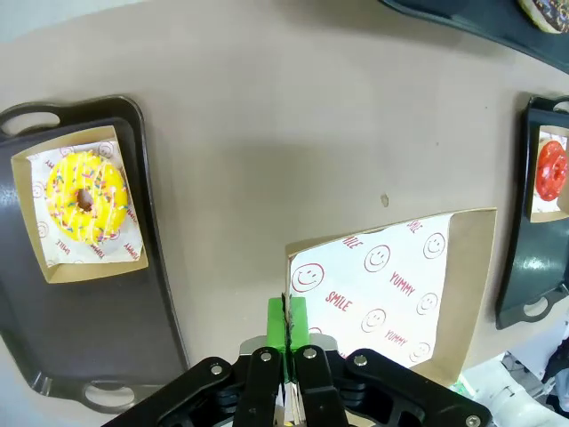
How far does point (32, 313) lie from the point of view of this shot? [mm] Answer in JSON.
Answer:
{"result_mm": 328}
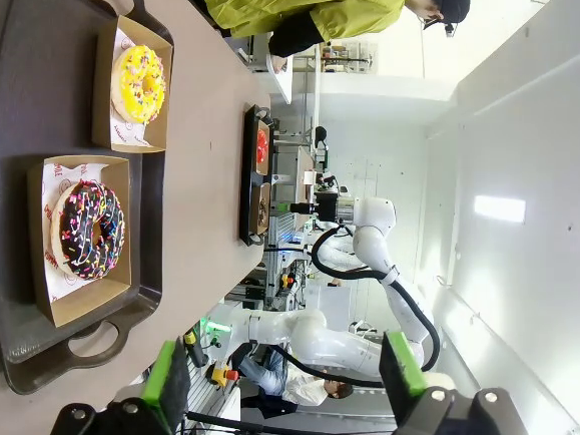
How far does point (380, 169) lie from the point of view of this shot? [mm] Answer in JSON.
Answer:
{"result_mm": 4656}
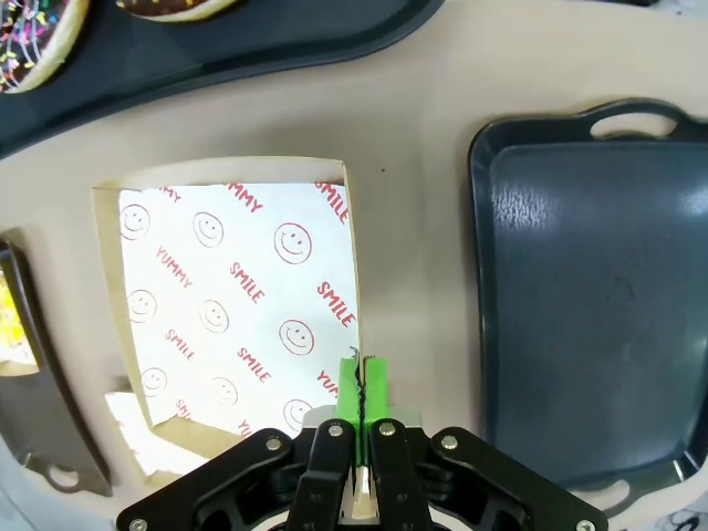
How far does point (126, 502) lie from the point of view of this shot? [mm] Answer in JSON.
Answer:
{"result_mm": 469}
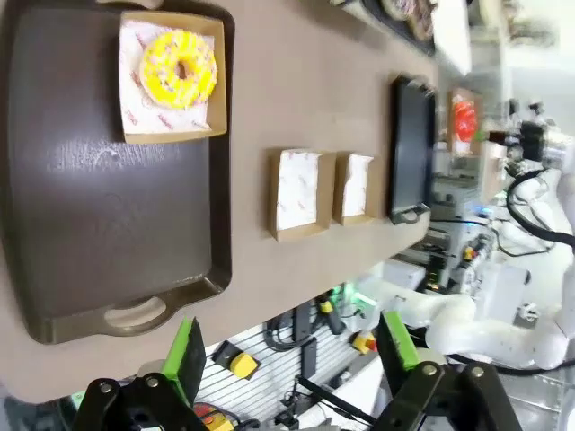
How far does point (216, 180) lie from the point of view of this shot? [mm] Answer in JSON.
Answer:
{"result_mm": 418}
